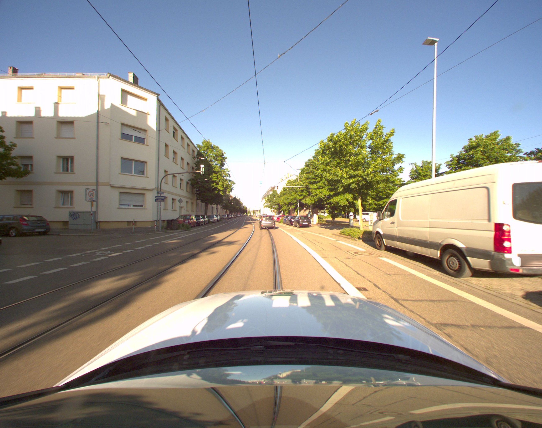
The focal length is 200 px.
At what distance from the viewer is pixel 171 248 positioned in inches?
354

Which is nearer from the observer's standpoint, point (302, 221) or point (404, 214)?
point (404, 214)

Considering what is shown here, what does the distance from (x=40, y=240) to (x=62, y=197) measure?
11021mm

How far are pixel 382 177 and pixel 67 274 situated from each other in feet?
43.4

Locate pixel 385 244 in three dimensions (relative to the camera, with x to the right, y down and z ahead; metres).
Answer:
(4.47, 1.25, 8.21)

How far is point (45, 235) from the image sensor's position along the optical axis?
48.6 ft

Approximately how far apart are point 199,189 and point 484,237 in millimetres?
36739

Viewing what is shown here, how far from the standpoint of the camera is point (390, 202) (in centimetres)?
792

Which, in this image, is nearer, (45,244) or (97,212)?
(45,244)

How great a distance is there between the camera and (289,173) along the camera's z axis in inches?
2856

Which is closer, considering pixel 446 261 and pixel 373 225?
pixel 446 261

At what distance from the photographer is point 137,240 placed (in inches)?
452

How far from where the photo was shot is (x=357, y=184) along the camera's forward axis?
36.9ft

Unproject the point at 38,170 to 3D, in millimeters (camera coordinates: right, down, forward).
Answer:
(-21671, -3882, 18587)

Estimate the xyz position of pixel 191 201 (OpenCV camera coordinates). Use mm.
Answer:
(-14609, -1946, 35427)

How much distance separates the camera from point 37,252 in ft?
25.1

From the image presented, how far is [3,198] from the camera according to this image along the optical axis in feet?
61.2

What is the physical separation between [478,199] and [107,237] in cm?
1772

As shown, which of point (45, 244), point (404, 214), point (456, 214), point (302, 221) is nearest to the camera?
point (456, 214)

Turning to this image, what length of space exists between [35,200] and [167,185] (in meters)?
11.0

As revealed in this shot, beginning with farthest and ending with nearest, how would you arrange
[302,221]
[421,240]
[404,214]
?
[302,221] > [404,214] > [421,240]

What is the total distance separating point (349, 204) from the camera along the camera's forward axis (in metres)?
25.7

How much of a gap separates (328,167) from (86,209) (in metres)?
21.5
